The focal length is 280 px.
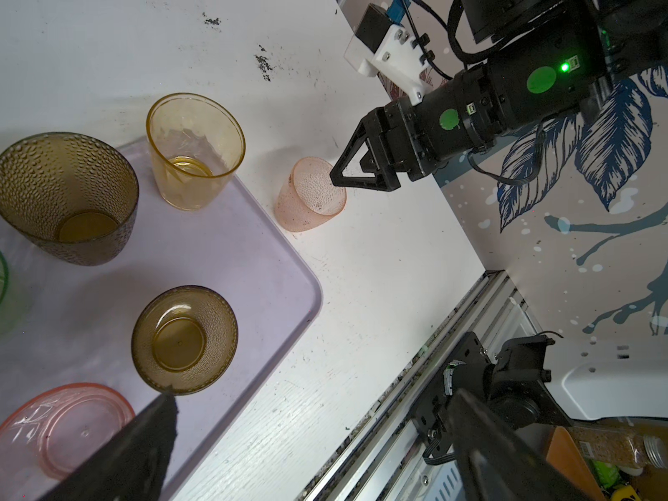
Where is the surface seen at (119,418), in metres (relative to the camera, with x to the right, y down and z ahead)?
(-0.180, 0.131, 0.225)

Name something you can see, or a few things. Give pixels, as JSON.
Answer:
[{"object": "amber-yellow glass", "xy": [193, 151]}, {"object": "pink glass", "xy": [52, 437]}]

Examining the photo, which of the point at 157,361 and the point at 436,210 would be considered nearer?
the point at 157,361

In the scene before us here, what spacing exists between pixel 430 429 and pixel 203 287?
13.74 inches

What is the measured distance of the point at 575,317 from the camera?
597mm

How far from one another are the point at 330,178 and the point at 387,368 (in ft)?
0.840

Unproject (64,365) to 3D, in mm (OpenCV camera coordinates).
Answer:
(-222, 88, 216)

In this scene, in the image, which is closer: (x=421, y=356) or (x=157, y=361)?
(x=157, y=361)

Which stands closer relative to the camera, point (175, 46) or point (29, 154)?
point (29, 154)

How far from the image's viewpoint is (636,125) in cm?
43.7

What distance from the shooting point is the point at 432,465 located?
38.0 centimetres

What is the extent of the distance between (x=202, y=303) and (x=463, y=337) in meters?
0.427

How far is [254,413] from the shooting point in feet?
0.948

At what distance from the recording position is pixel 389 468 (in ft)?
1.167

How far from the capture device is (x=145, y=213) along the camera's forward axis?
28.2cm

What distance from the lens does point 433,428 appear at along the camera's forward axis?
394 millimetres

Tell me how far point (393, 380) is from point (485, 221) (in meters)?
0.416

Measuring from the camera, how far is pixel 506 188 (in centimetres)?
58.8
